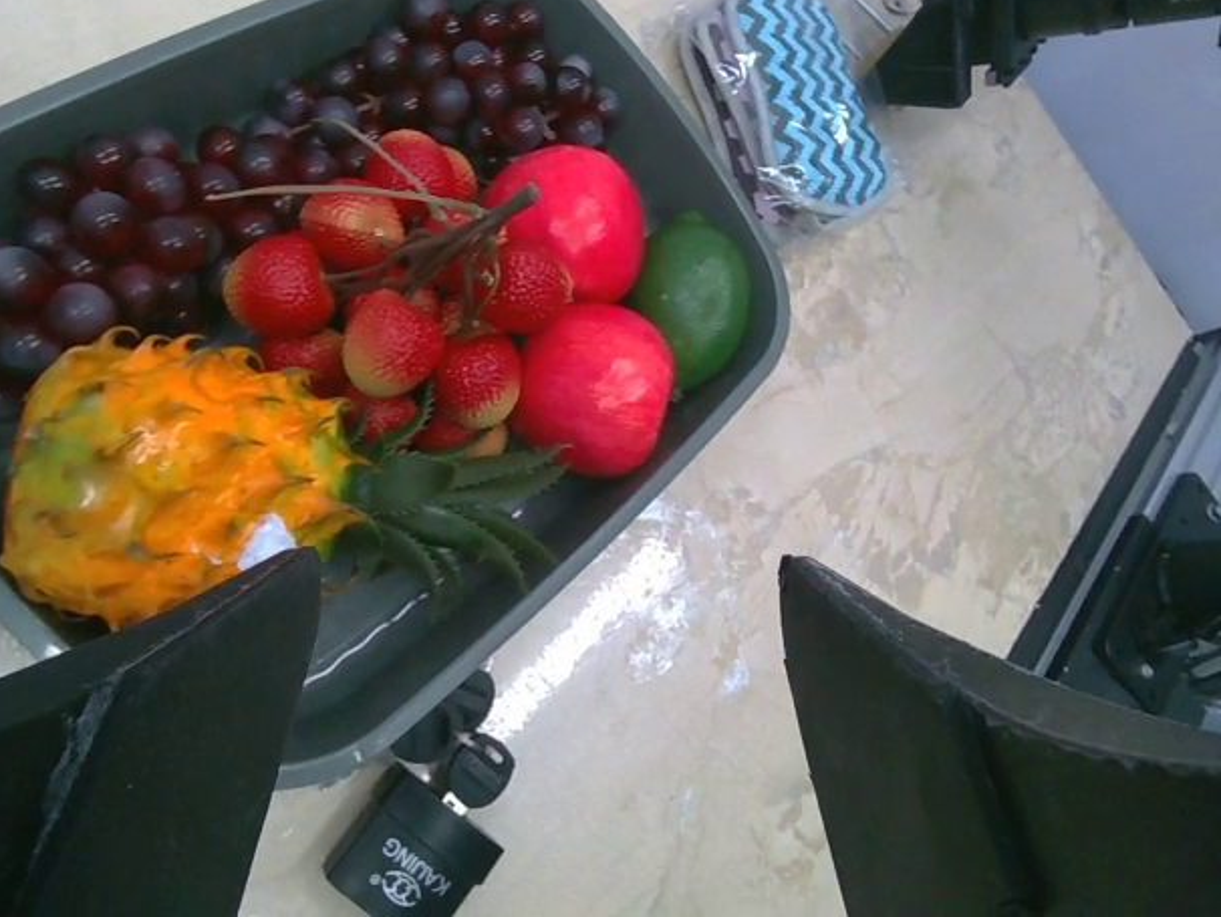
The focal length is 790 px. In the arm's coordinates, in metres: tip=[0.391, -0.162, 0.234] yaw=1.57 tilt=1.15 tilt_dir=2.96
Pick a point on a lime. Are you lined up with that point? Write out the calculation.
Lime: at (690, 291)
Spot straight below the gripper: (375, 617)
Offset right in the picture ≈ 0.127 m
Offset up in the picture ≈ 0.152 m
Picture right, in the arm's axes = (cos(yaw), sin(yaw)) = (cos(1.57), sin(1.57)) = (0.001, 1.000)
Picture up, in the arm's axes = (-sin(yaw), cos(yaw)) = (-1.000, 0.001)
Move = offset right × picture right + offset up × picture up = 0.127 × (0.001, 1.000) + 0.152 × (-1.000, 0.001) = (-0.152, 0.127) m
Goal = tip + move = (0.391, -0.162) + (-0.152, 0.127) = (0.239, -0.035) m
Length of the move = √((-0.152)² + 0.127²) = 0.198 m
Lined up (within 0.02 m)? 0.198 ≥ 0.02, so no
